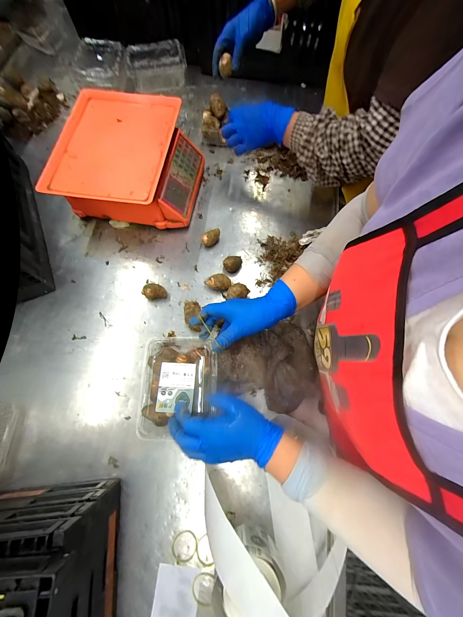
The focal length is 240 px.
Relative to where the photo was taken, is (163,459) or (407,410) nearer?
(407,410)

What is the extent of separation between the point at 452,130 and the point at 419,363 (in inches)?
6.73

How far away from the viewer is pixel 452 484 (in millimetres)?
160

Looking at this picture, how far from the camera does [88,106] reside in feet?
1.925

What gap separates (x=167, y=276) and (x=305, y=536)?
0.557 m

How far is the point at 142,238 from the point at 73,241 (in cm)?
17.7

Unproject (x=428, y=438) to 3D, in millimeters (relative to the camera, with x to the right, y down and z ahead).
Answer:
(138, 91, 171)

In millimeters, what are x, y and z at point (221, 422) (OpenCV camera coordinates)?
(-14, 155, 334)

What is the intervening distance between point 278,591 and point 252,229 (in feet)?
2.083

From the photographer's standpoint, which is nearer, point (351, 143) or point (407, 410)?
point (407, 410)

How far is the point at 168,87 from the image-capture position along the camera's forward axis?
765 millimetres

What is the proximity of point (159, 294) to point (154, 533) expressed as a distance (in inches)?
16.98

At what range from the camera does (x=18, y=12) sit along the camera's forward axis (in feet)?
2.584

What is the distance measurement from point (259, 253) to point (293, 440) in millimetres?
395

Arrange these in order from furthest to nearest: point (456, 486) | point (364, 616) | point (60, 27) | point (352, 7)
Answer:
point (60, 27), point (364, 616), point (352, 7), point (456, 486)

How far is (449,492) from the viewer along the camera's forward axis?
16.2 centimetres

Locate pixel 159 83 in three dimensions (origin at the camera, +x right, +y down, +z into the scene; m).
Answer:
(-0.224, -0.700, 0.753)

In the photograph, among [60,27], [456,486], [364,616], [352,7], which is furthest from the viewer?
[60,27]

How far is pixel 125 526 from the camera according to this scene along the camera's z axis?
1.371 feet

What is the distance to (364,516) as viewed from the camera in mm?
277

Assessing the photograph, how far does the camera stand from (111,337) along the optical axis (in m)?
0.520

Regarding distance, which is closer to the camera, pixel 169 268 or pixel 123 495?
pixel 123 495

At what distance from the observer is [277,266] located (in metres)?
0.554
